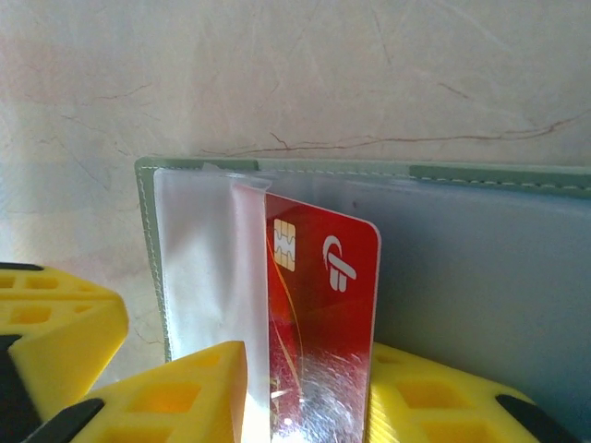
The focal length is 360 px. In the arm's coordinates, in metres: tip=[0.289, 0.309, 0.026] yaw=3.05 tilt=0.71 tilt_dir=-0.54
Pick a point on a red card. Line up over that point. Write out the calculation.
Red card: pixel (323, 277)
Going straight down, the gripper lands at: (296, 359)
Error right in the image ≈ 0.015 m
Error up in the image ≈ 0.027 m
Image right, in the arm's axes = (cos(yaw), sin(yaw)) = (cos(3.05), sin(3.05)) = (-0.996, 0.091)
Image up, in the arm's axes = (-sin(yaw), cos(yaw)) = (-0.091, -0.996)
Move = error right * image right + error up * image up = 0.015 * (-0.996, 0.091) + 0.027 * (-0.091, -0.996) = (-0.017, -0.026) m
New position = tip + move = (0.289, 0.309) + (-0.017, -0.026) = (0.272, 0.283) m
Distance to move = sqrt((-0.017)^2 + (-0.026)^2) = 0.031 m
Lined up to begin with (within 0.02 m)? 0.031 >= 0.02, so no
